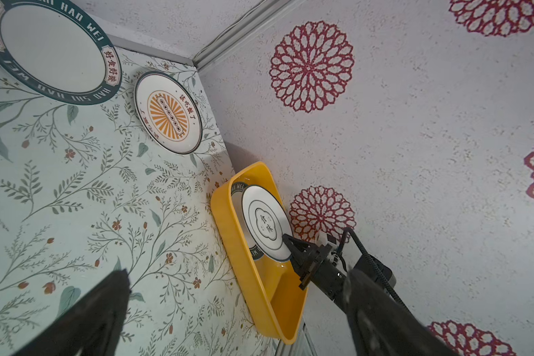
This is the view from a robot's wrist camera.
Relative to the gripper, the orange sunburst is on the left.
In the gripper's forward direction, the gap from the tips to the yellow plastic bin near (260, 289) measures 9.1 in.
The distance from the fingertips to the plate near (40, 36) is 16.8 in.
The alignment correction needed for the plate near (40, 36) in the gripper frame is 11.0 in left and 3.2 in up.
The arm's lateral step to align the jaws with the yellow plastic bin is 2.1 in right.
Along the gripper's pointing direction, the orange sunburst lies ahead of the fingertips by 16.5 in.
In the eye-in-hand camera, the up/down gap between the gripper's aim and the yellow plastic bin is 13.7 in down.
